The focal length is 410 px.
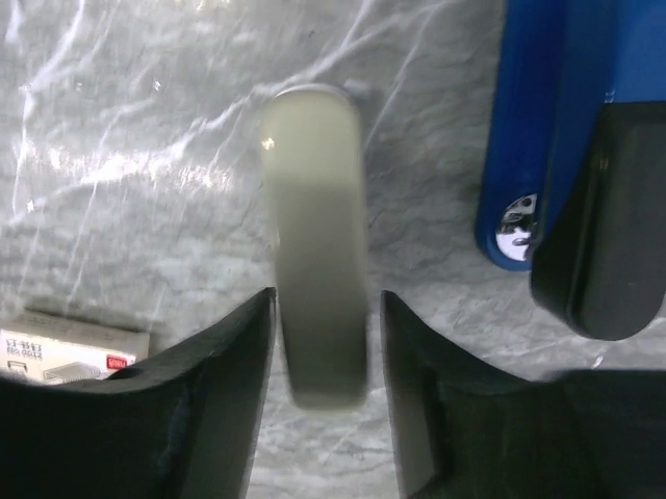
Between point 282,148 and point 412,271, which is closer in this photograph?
point 282,148

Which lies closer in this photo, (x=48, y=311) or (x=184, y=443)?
(x=184, y=443)

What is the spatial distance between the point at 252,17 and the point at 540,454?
5.31 inches

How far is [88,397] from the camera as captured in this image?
0.144ft

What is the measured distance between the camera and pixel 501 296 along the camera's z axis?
0.591 feet

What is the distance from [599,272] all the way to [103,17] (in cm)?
16.1

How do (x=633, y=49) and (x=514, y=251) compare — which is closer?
(x=633, y=49)

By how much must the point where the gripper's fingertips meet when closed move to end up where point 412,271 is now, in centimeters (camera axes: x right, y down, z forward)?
(3.6, -0.8, 2.3)

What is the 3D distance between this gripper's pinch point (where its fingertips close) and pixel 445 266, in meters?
0.055

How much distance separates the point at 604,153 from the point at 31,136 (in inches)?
6.94

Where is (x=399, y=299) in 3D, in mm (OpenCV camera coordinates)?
(19, 17, 130)

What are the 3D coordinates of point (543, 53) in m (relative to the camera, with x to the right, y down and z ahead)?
(0.062, -0.059, 0.124)

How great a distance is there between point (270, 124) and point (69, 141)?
0.252 feet

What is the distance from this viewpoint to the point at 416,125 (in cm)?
14.4

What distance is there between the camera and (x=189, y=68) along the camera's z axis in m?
0.132

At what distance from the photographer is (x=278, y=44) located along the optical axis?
0.130 metres

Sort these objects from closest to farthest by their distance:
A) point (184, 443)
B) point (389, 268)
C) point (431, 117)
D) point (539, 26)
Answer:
point (184, 443)
point (539, 26)
point (431, 117)
point (389, 268)

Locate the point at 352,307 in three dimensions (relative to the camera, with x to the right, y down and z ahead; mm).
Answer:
(4, 20, 137)

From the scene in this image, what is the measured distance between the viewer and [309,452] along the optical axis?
0.226 meters

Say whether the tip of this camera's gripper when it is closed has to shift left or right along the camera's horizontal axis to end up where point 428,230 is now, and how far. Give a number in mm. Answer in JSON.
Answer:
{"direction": "right", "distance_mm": 40}

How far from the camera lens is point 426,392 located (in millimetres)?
68

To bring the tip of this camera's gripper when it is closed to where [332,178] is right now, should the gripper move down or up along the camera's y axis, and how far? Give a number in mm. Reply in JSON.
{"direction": "up", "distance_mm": 39}

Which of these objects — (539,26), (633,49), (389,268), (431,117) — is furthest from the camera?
(389,268)

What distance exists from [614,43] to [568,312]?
67 mm

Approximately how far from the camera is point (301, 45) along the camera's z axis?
13.0 cm

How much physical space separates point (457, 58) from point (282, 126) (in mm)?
63

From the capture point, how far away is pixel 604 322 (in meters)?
0.110
